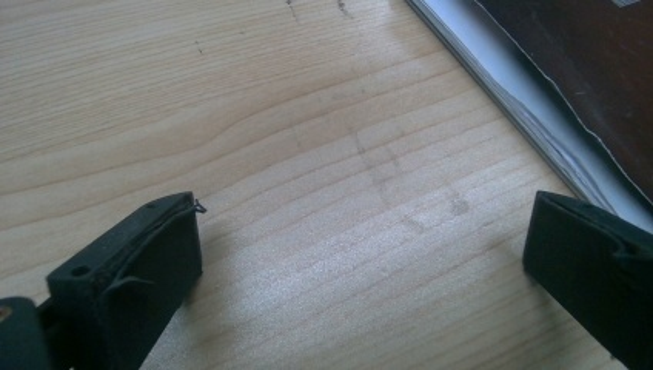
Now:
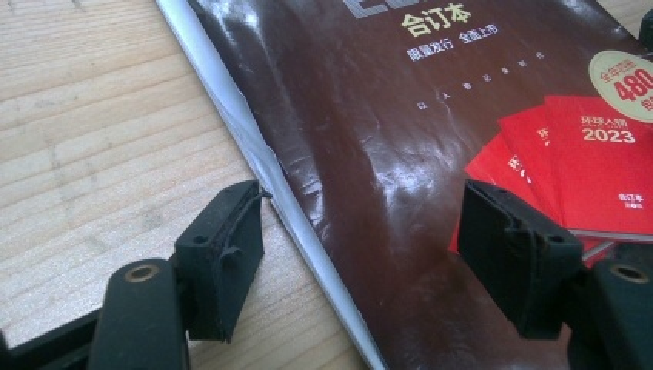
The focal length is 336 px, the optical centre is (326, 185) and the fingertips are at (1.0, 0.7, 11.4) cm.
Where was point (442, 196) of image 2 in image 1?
out of view
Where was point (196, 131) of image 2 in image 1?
[477, 122]
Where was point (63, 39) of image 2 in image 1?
[341, 41]
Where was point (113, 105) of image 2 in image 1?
[396, 97]
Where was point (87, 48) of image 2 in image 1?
[362, 48]
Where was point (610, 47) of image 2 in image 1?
out of view
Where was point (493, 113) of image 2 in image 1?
out of view
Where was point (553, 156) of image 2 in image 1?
out of view
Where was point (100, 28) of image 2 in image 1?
[368, 31]
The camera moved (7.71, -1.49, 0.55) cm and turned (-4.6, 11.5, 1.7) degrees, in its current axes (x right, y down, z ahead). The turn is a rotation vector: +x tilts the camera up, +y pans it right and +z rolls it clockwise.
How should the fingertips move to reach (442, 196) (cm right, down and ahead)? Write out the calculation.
Match in image 1: out of view, so can't triangulate
Depth by eye ≈ 10.6 cm
Right of the camera = (x - centre x) * depth / focal length = (442 - 326) * 10.6 / 336 = 3.7 cm
Down from the camera = (y - centre y) * depth / focal length = (196 - 185) * 10.6 / 336 = 0.3 cm
From the fingertips = (right, down, depth) - fingertips = (3.7, 0.3, 10.6) - (1.0, 0.7, 11.4) = (2.7, -0.4, -0.8) cm
Is that point where the fingertips would close? maybe
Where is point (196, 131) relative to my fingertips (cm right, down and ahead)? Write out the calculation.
Match in image 1: (477, 122)
Lens distortion: small
Without the rotation = (477, 122) rotated by (4.6, -11.5, -1.7) degrees = (401, 95)
Shift in x = 401 - 196 = 205 px
Pixels from centre = 401 - 326 = 75 px
Depth = (focal length * move right - pixels from centre * move ahead) / shift = (336 * 7.71 - 75 * 0.55) / 205 = (2590.56 - 41.25) / 205 = 2549.31 / 205 = 12.4 cm
Right of the camera = (x - centre x) * depth / focal length = (196 - 326) * 12.4 / 336 = -4.8 cm
Down from the camera = (y - centre y) * depth / focal length = (131 - 185) * 12.4 / 336 = -2.0 cm
From the fingertips = (right, down, depth) - fingertips = (-4.8, -2.0, 12.4) - (1.0, 0.7, 11.4) = (-5.8, -2.7, 1.0) cm
Is that point where the fingertips would close? no
